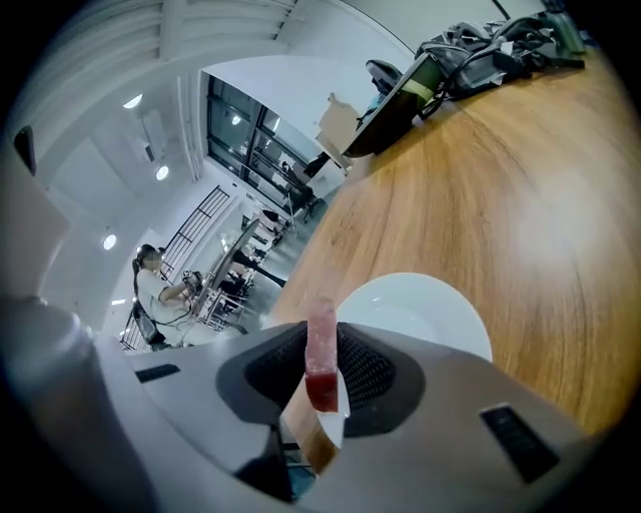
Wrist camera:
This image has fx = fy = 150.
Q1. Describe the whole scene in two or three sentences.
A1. A gripper with dark textured fingers holds a reddish-pink piece over a wooden table with a white plate on it. Bags and other items are piled at the far end of the table. Beyond it is a bright white room with ceiling lights, large dark-framed windows, and someone with dark hair and a light top.

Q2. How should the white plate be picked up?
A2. Gently, by its rim.

Q3. Estimate the real-world distance between the meat at column 323, row 351 and point column 433, row 198. [meters] Answer in JSON.
A3. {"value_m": 0.20}

Q4. Has the meat at column 323, row 351 got more than 0.17 m of space between it and the camera? Answer in JSON.
A4. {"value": false}

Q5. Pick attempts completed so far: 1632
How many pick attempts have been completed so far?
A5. 1632 pick attempts

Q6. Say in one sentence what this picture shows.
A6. A gripper holds a small reddish-pink piece near a white plate on a wooden table, with a bright workspace in the background.

